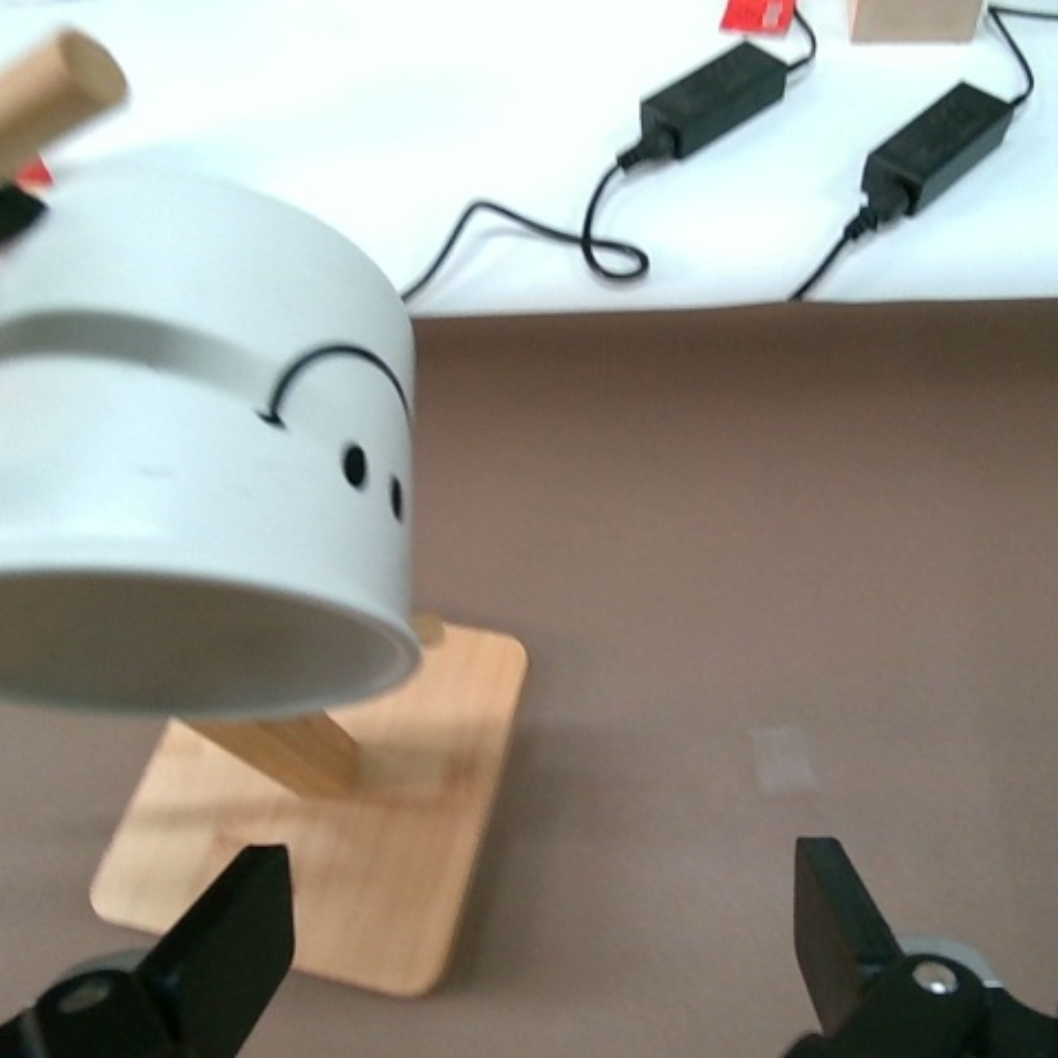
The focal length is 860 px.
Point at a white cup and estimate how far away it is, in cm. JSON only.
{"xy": [170, 419], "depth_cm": 13.5}
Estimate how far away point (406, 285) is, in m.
0.558
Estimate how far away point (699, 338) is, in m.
0.513
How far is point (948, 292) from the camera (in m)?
0.536
